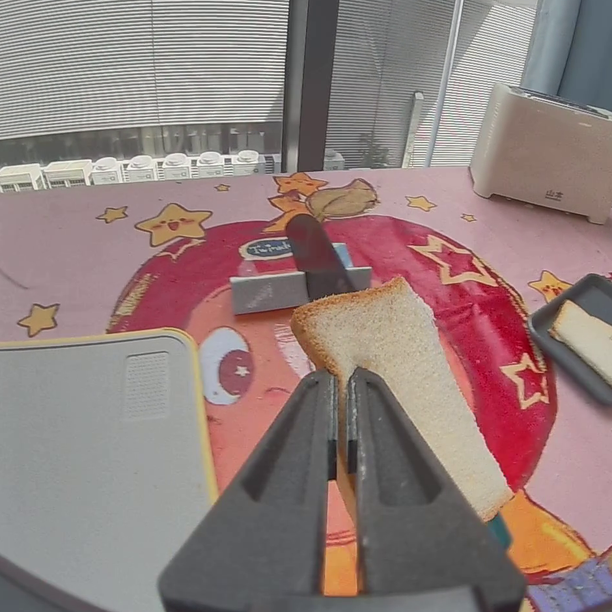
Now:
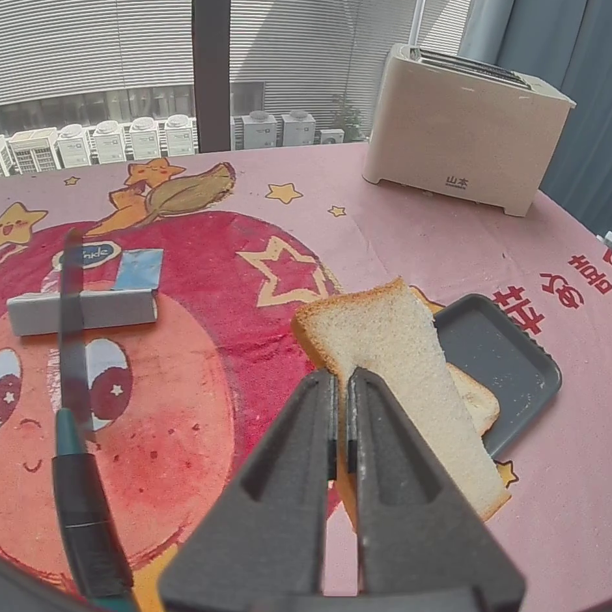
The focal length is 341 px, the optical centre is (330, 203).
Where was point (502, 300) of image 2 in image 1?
[610, 280]
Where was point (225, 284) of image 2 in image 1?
[410, 268]
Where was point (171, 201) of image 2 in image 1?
[330, 207]
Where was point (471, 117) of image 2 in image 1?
[567, 141]
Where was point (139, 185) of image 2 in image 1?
[292, 193]
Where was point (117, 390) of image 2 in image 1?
hidden
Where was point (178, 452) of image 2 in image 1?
hidden
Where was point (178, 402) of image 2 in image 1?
hidden
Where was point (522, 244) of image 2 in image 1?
[608, 243]
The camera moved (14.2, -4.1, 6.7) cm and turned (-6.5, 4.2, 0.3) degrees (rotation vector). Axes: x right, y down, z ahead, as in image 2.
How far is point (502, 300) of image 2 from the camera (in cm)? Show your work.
Same point in image 1: (610, 280)
Lens distortion: too large to triangulate
Depth by eye ≈ 29.9 cm
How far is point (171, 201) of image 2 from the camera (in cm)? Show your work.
Same point in image 1: (330, 207)
Lens distortion: too large to triangulate
Depth by eye ≈ 35.0 cm
